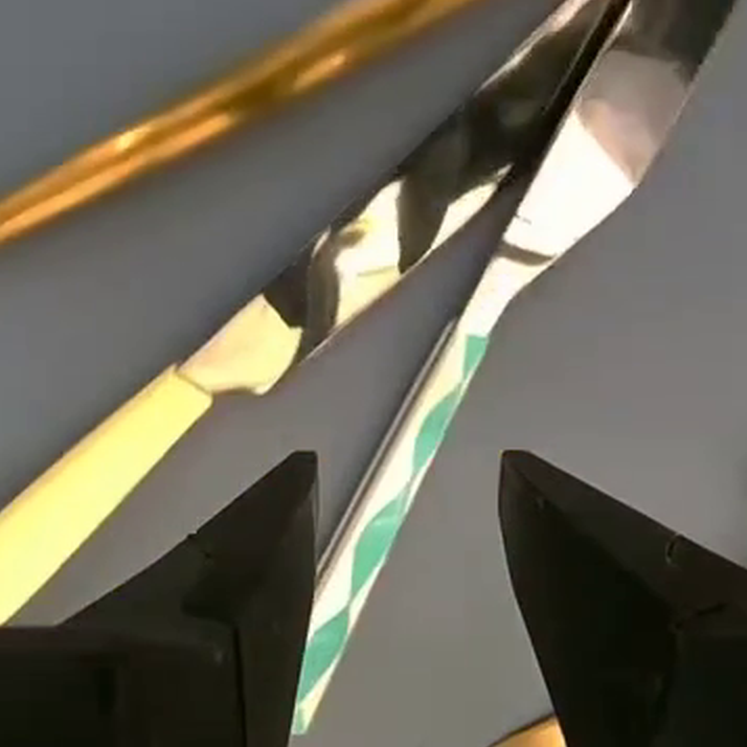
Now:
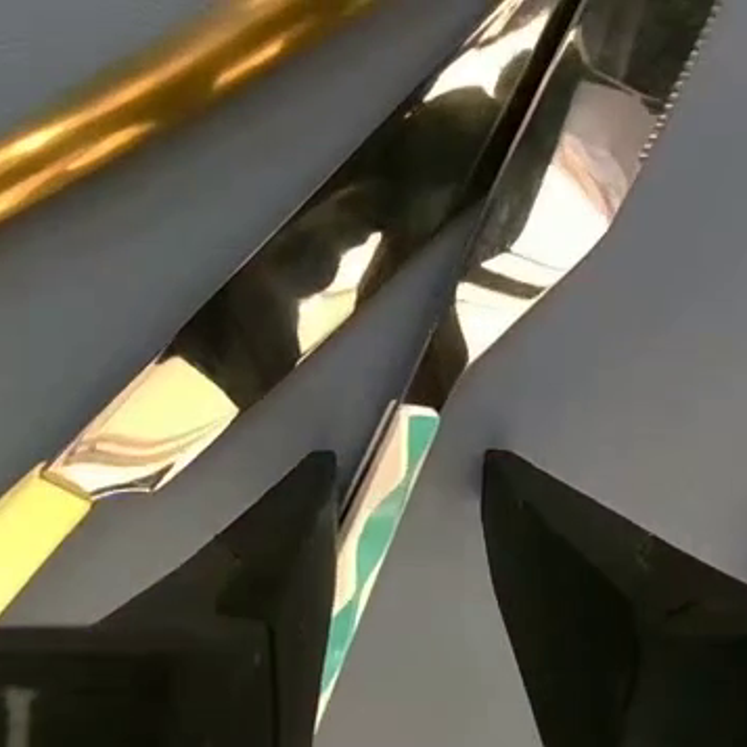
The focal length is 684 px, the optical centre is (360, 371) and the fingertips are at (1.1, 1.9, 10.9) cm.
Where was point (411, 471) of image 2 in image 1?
[463, 380]
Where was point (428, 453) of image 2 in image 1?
[478, 367]
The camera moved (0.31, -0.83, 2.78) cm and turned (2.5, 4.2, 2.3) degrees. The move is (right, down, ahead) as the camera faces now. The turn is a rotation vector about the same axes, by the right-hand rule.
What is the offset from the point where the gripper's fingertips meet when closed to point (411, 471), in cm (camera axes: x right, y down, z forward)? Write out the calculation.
Same point in image 1: (463, 380)
Lens distortion: small
With the camera's turn undone = (463, 380) rotated by (-2.5, -4.2, -2.3) degrees = (413, 407)
Shift in y = 407 - 471 = -64 px
Pixels from centre = 407 - 371 = 36 px
Depth = (focal length · move down - pixels from centre · move ahead) / shift = (684 · (-0.83) - 36 · 2.78) / (-64) = (-567.72 - 100.08) / (-64) = -667.8 / (-64) = 10.4 cm
Right of the camera = (x - centre x) · depth / focal length = (411 - 360) · 10.4 / 684 = 0.8 cm
Down from the camera = (y - centre y) · depth / focal length = (471 - 371) · 10.4 / 684 = 1.5 cm
From the fingertips = (right, down, depth) - fingertips = (0.8, 1.5, 10.4) - (1.1, 1.9, 10.9) = (-0.3, -0.4, -0.5) cm
Between the fingers? yes
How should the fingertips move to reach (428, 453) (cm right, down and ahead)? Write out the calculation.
Same point in image 1: (478, 367)
Lens distortion: small
With the camera's turn undone = (478, 367) rotated by (-2.5, -4.2, -2.3) degrees = (427, 393)
Shift in y = 393 - 453 = -60 px
Pixels from centre = 393 - 371 = 22 px
Depth = (focal length · move down - pixels from centre · move ahead) / shift = (684 · (-0.83) - 22 · 2.78) / (-60) = (-567.72 - 61.16) / (-60) = -628.88 / (-60) = 10.5 cm
Right of the camera = (x - centre x) · depth / focal length = (428 - 360) · 10.5 / 684 = 1.0 cm
Down from the camera = (y - centre y) · depth / focal length = (453 - 371) · 10.5 / 684 = 1.3 cm
From the fingertips = (right, down, depth) - fingertips = (1.0, 1.3, 10.5) - (1.1, 1.9, 10.9) = (-0.1, -0.6, -0.4) cm
Between the fingers? yes
